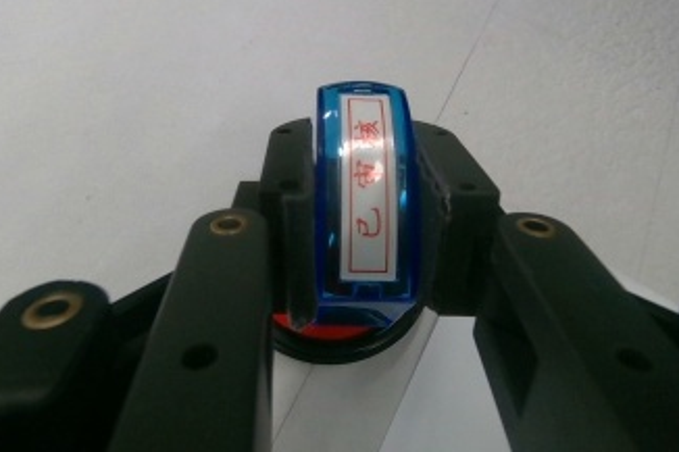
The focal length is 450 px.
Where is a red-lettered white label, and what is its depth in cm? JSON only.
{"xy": [367, 250], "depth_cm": 9.8}
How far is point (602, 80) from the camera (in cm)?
20.3
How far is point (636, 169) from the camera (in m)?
0.18
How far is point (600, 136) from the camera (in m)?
0.19
